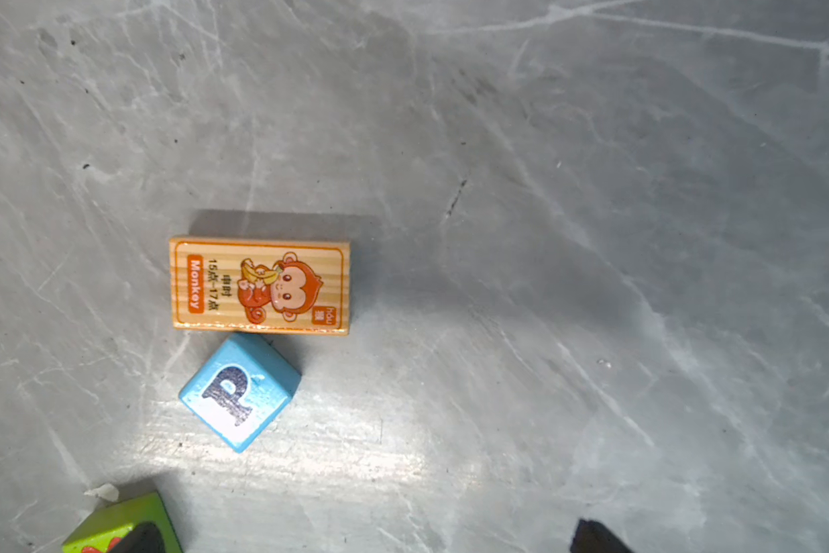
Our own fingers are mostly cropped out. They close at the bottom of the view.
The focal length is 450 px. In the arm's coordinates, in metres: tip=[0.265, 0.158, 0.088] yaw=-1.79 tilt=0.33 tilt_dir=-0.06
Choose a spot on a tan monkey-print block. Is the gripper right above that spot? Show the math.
Tan monkey-print block: pixel (260, 285)
Spot straight below the gripper: (374, 400)
Offset right in the picture ≈ -0.038 m
Offset up in the picture ≈ 0.043 m
Picture right, in the arm's axes = (cos(yaw), sin(yaw)) = (cos(-1.79), sin(-1.79)) = (-0.217, -0.976)
Picture up, in the arm's axes = (-sin(yaw), cos(yaw)) = (0.976, -0.217)
Move = offset right × picture right + offset up × picture up = -0.038 × (-0.217, -0.976) + 0.043 × (0.976, -0.217) = (0.050, 0.028) m
Goal = tip + move = (0.265, 0.158) + (0.050, 0.028) = (0.315, 0.186) m
Distance to move = √(0.050² + 0.028²) = 0.057 m
Lined up (within 0.02 m)? 0.057 ≥ 0.02, so no
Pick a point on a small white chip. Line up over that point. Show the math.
Small white chip: pixel (102, 492)
Spot straight below the gripper: (374, 400)
Offset right in the picture ≈ -0.107 m
Offset up in the picture ≈ -0.037 m
Picture right, in the arm's axes = (cos(yaw), sin(yaw)) = (cos(-1.79), sin(-1.79)) = (-0.217, -0.976)
Picture up, in the arm's axes = (-sin(yaw), cos(yaw)) = (0.976, -0.217)
Move = offset right × picture right + offset up × picture up = -0.107 × (-0.217, -0.976) + (-0.037) × (0.976, -0.217) = (-0.013, 0.112) m
Goal = tip + move = (0.265, 0.158) + (-0.013, 0.112) = (0.252, 0.270) m
Distance to move = √((-0.013)² + 0.112²) = 0.113 m
Lined up before moving (within 0.02 m)? 0.113 ≥ 0.02, so no
